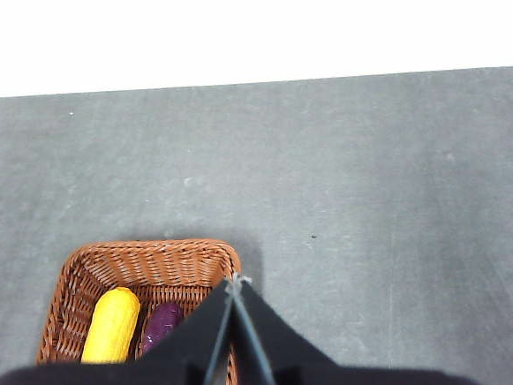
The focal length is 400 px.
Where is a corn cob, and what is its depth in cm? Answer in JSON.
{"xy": [111, 324], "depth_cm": 39.9}
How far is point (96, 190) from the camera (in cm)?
55.9
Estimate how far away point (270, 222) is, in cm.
50.8
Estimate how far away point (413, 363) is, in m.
0.409
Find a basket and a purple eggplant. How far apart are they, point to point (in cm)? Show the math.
Basket: at (150, 256), depth ≈ 43.2 cm
Purple eggplant: at (162, 324), depth ≈ 39.5 cm
Gap in the image plane ≈ 6.6 cm
Depth gap = 43.2 - 39.5 = 3.7 cm
Distance = √(gap in the image plane² + depth gap²) = √(6.6² + 3.7²) = 7.6 cm
